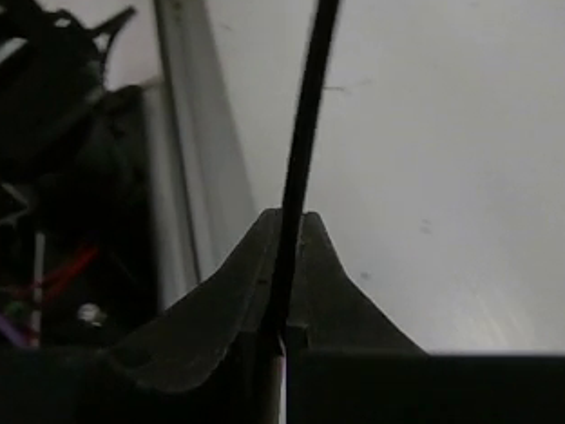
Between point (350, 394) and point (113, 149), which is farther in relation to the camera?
point (113, 149)

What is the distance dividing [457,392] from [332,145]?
38.2 centimetres

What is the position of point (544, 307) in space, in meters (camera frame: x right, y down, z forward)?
(0.115, 0.041, 0.311)

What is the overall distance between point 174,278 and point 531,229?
0.606 feet

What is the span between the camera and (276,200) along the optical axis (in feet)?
1.313

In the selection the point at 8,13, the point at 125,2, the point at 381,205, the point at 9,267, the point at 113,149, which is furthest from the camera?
the point at 125,2

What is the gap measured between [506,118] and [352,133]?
0.288 feet

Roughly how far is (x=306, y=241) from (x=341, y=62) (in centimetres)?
34.6

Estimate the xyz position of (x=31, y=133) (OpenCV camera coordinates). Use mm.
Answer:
(-117, -37, 336)

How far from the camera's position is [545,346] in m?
0.301

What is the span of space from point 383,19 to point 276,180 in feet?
0.470

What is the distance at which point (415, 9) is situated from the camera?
0.459 m

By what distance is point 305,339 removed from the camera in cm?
8.2

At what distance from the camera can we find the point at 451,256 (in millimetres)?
342

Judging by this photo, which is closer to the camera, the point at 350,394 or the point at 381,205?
the point at 350,394

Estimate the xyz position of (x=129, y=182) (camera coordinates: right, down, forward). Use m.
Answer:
(-0.089, -0.018, 0.421)

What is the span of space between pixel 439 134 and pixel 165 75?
0.222 meters

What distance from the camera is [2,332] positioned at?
399 millimetres

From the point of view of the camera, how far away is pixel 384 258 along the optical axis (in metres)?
0.355

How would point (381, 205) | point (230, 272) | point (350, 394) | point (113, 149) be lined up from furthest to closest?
point (113, 149) > point (381, 205) > point (230, 272) > point (350, 394)

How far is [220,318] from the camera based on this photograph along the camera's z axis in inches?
3.59

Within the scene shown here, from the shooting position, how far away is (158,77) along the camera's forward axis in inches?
19.57
